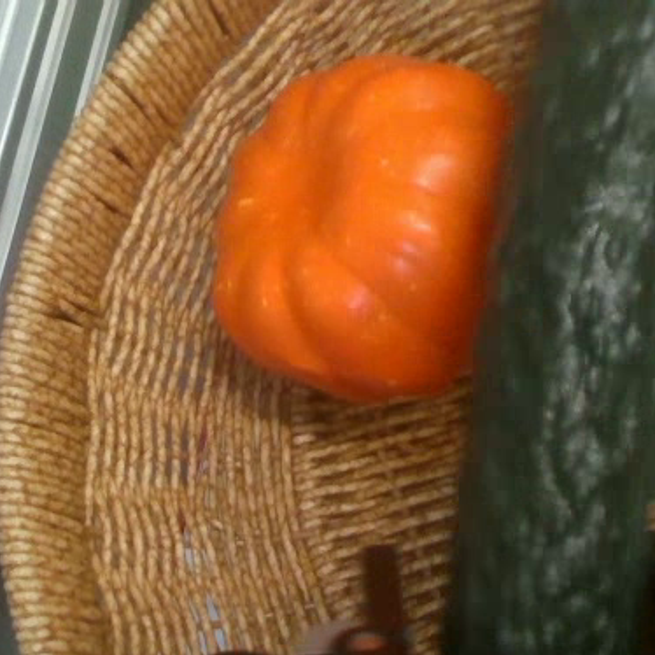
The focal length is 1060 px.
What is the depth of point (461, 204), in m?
0.21
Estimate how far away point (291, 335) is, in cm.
22.1
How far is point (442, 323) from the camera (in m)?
0.21
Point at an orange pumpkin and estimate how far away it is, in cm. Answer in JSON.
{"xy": [363, 218], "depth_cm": 20.9}
